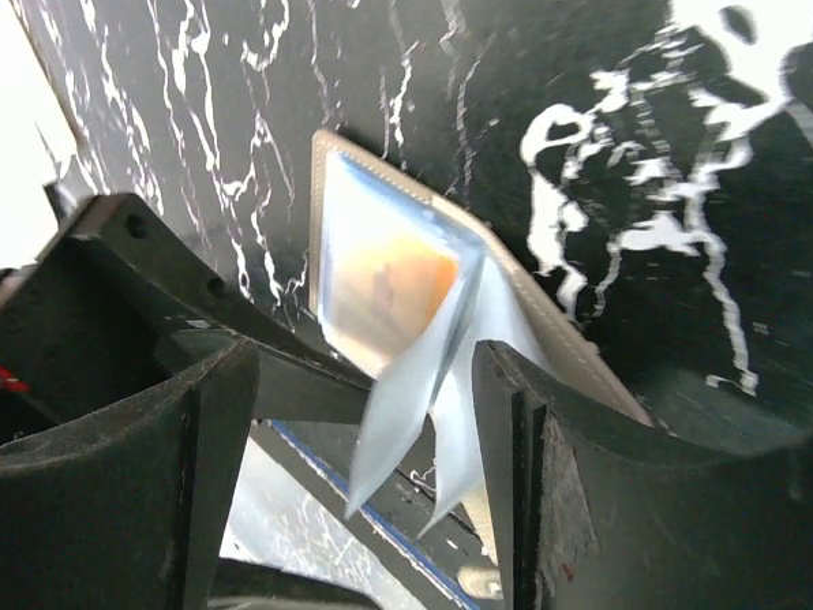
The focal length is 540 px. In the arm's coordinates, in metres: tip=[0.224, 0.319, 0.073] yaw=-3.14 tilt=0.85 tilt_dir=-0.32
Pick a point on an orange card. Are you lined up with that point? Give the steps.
Orange card: at (407, 283)
Spot straight below the gripper: (474, 279)
Gap right in the image: about -0.026 m
Gap up in the image: about -0.013 m
Image right, in the arm's axes = (cos(yaw), sin(yaw)) = (cos(-3.14), sin(-3.14)) = (-1.000, -0.002)
Image up, in the arm's axes = (-sin(yaw), cos(yaw)) = (0.002, -1.000)
Move = gap right * image right + gap up * image up = -0.026 * (-1.000, -0.002) + (-0.013) * (0.002, -1.000) = (0.026, 0.013) m
New position = tip + move = (0.224, 0.319) + (0.026, 0.013) = (0.250, 0.332) m
Length of the move = sqrt(0.026^2 + 0.013^2) = 0.029 m
Lined up (within 0.02 m)? 0.029 >= 0.02, so no
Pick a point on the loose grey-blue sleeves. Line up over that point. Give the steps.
Loose grey-blue sleeves: at (414, 426)
Spot straight below the gripper: (474, 279)
Gap right in the image: about -0.001 m
Gap up in the image: about -0.055 m
Image right, in the arm's axes = (cos(yaw), sin(yaw)) = (cos(-3.14), sin(-3.14)) = (-1.000, -0.002)
Image up, in the arm's axes = (-sin(yaw), cos(yaw)) = (0.002, -1.000)
Move = gap right * image right + gap up * image up = -0.001 * (-1.000, -0.002) + (-0.055) * (0.002, -1.000) = (0.001, 0.055) m
New position = tip + move = (0.224, 0.319) + (0.001, 0.055) = (0.225, 0.374) m
Length of the move = sqrt(0.001^2 + 0.055^2) = 0.055 m
Lined up already (within 0.02 m)? 0.055 >= 0.02, so no
